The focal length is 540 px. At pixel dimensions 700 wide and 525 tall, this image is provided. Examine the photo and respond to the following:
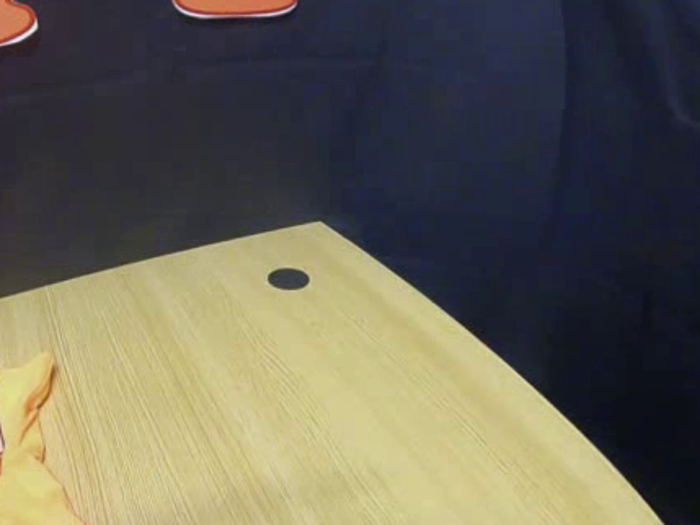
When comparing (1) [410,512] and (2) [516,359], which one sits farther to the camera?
(2) [516,359]

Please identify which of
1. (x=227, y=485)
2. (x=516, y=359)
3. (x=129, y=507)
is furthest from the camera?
(x=516, y=359)

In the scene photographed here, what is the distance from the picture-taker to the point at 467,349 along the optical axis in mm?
568

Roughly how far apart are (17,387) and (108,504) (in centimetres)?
18.1

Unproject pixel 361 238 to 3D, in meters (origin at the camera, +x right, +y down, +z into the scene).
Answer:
(0.020, -0.043, 0.864)

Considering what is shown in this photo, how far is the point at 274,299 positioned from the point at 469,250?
40.8cm

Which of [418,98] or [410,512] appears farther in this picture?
[418,98]

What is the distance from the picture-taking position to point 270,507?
1.137 feet

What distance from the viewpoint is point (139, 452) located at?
1.239ft

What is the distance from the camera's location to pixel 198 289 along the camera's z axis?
641 mm

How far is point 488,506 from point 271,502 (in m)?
0.178

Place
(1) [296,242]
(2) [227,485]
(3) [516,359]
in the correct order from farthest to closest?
(3) [516,359], (1) [296,242], (2) [227,485]

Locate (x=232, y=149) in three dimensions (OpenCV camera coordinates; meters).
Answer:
(-0.143, -0.172, 0.676)

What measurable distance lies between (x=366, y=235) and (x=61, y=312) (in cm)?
48.9

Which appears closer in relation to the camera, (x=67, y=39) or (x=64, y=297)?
(x=67, y=39)

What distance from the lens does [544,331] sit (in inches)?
40.26

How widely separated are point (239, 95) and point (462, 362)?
1.438 ft

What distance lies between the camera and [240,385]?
478mm

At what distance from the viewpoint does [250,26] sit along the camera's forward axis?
0.586 metres

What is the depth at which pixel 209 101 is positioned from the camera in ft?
2.028

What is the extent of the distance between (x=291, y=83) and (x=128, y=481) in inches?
22.46

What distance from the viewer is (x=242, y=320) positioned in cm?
58.5

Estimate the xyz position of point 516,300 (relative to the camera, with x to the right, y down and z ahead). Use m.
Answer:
(0.324, 0.063, 0.974)
